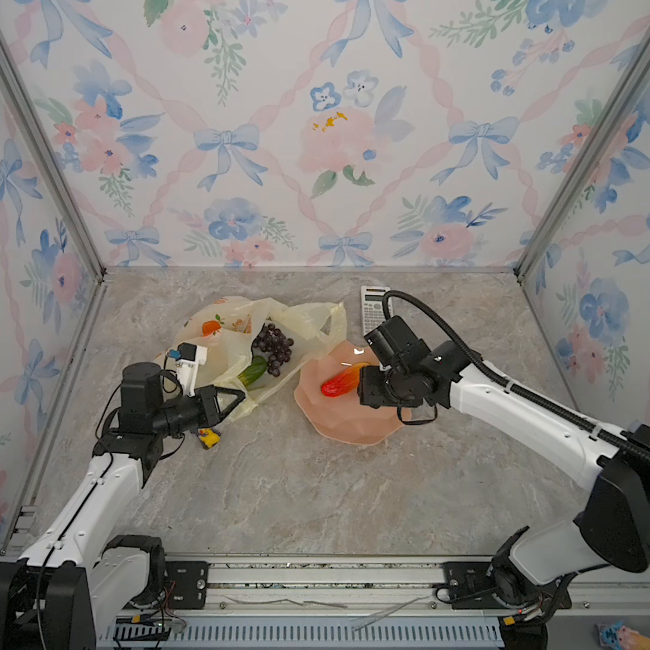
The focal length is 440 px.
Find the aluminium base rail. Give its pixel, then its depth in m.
(258, 602), 0.742 m
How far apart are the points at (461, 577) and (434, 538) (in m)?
0.070
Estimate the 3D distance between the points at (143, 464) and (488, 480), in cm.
67.1
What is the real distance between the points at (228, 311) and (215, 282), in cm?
21.7
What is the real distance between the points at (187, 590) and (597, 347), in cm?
97.4
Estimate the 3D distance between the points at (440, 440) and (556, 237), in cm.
63.8
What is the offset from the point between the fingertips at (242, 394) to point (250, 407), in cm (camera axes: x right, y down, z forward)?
1.6, 2.0, -2.1
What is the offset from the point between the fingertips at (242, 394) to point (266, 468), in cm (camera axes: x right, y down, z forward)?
4.0, 16.2, 7.6
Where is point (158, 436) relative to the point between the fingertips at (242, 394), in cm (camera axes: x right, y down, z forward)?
-10.9, 3.4, -15.9
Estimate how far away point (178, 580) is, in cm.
75.3
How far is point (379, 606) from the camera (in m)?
0.743
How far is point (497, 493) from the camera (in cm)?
86.3
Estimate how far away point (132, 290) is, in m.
1.209
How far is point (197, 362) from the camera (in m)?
0.766
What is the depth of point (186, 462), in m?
0.898
